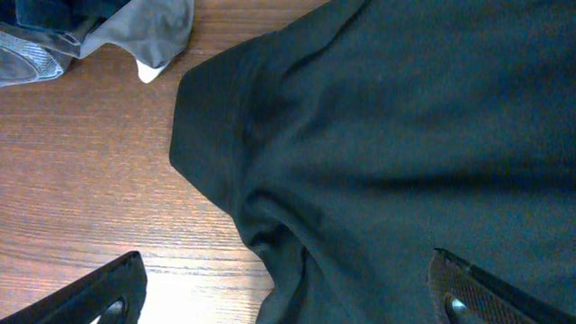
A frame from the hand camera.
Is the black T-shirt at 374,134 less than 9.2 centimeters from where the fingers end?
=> No.
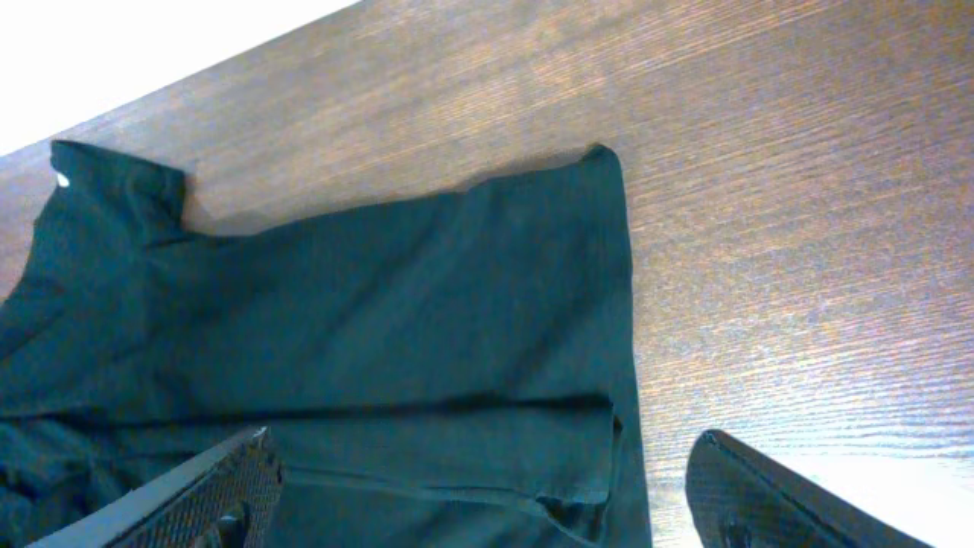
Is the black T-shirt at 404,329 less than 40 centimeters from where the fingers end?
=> Yes.
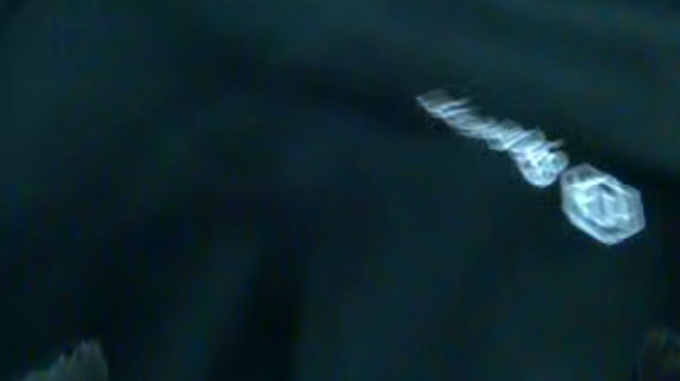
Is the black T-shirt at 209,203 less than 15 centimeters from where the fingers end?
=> Yes.
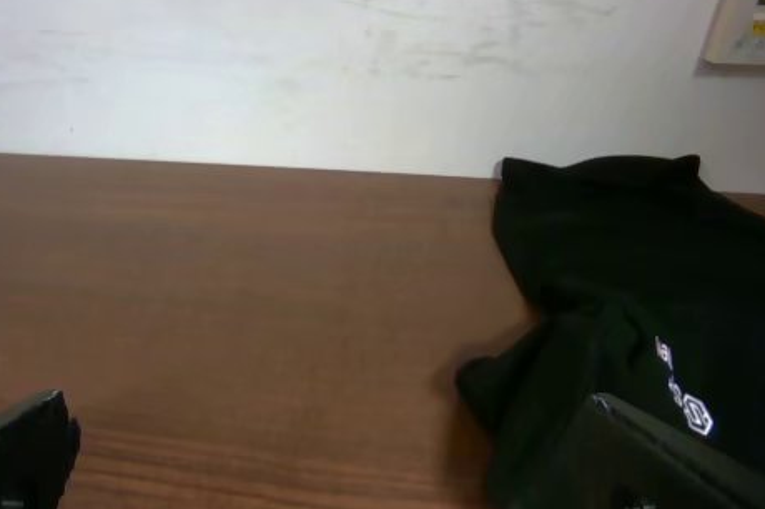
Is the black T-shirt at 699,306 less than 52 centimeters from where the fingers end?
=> Yes.
